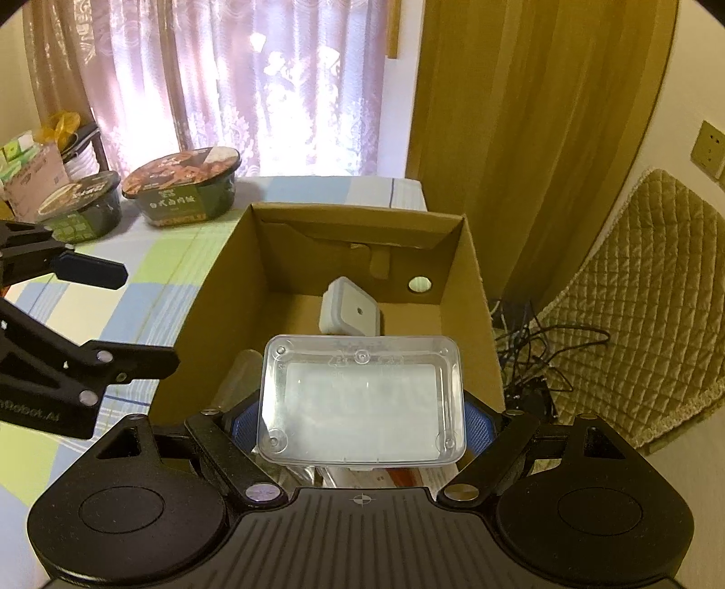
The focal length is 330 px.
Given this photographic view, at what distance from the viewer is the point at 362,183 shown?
574 mm

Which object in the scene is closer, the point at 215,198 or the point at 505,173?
the point at 215,198

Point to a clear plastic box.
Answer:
(361, 401)

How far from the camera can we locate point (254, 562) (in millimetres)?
39

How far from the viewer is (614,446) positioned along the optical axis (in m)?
0.065

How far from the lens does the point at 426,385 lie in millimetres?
120

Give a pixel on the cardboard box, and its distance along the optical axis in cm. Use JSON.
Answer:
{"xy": [471, 290], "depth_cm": 26.6}

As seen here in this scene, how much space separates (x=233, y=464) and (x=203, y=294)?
0.200 meters

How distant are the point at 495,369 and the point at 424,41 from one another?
1.613 ft

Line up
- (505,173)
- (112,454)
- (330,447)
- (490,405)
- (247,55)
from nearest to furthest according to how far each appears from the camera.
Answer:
(112,454) < (330,447) < (490,405) < (505,173) < (247,55)

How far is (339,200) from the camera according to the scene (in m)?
0.534

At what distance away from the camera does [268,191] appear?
55.1 centimetres

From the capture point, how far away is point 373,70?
1064 mm

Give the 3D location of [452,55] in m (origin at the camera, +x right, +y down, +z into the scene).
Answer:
(0.143, -0.407, 0.405)

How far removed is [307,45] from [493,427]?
1.413m

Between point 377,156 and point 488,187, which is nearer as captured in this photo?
point 488,187

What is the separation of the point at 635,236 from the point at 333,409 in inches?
25.77

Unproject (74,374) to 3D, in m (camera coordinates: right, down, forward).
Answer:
(-0.108, 0.022, 0.092)

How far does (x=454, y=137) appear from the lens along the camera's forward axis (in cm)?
52.3
